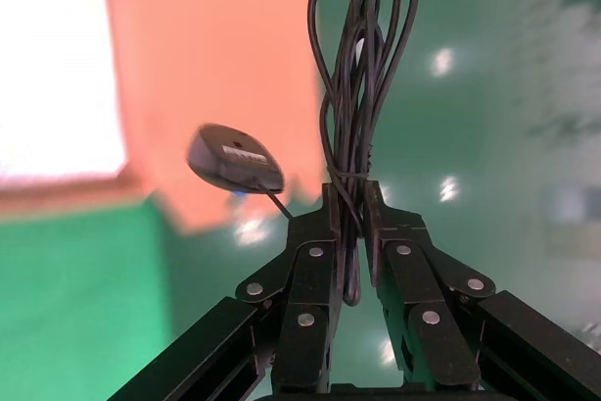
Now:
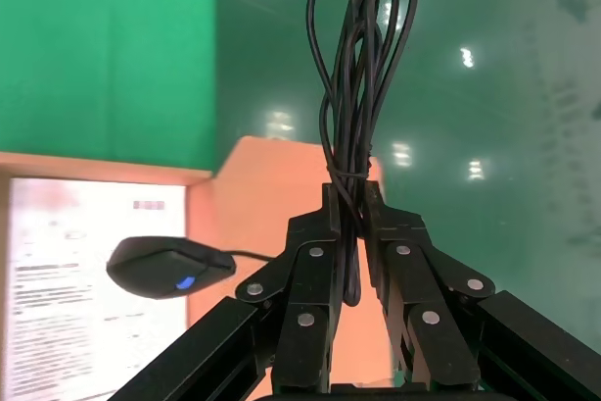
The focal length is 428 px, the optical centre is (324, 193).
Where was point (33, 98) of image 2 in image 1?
out of view
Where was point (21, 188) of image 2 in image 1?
out of view
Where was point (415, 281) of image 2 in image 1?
on the gripper
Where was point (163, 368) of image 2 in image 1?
on the gripper
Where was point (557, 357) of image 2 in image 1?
on the gripper
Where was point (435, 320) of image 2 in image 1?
on the gripper
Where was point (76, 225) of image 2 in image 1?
out of view
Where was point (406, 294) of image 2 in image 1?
on the gripper
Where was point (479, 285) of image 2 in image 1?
on the gripper
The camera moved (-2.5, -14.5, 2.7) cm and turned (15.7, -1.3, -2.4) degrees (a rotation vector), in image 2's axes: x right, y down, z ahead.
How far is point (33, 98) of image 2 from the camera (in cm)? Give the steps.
In image 1: out of view, so can't triangulate
Depth by eye ~ 36.6 cm
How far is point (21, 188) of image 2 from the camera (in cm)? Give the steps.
In image 1: out of view, so can't triangulate
Depth by eye ~ 34.4 cm
